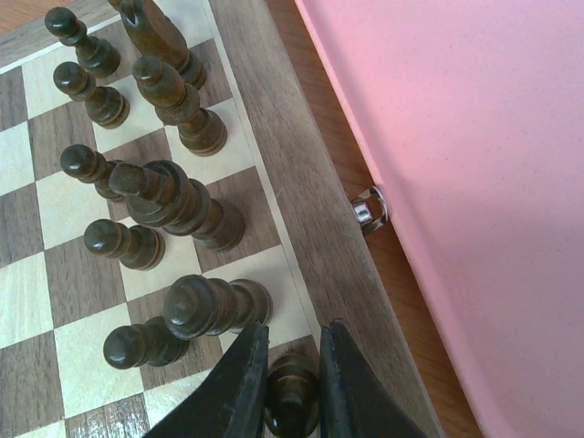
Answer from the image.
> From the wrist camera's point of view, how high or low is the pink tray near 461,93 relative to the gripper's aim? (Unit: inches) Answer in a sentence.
From the hand camera's perspective, the pink tray near 461,93 is offset from the gripper centerline by 2.2 inches up.
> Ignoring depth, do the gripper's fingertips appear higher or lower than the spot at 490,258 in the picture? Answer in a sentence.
In the picture, the gripper's fingertips appear lower than the spot at 490,258.
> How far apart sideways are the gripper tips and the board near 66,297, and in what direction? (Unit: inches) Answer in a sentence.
The lateral offset of the board near 66,297 from the gripper fingertips is 3.4 inches to the left.
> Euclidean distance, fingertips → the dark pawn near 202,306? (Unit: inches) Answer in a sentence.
Right now, the dark pawn near 202,306 is 1.3 inches from the gripper tips.
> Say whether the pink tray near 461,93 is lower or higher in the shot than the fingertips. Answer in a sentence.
The pink tray near 461,93 is higher in the shot.
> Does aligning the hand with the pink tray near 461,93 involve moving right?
Yes
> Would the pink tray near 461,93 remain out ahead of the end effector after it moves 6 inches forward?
No
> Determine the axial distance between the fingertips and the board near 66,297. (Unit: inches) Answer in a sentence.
The remaining forward travel before the fingers are even with the board near 66,297 is 1.3 inches.
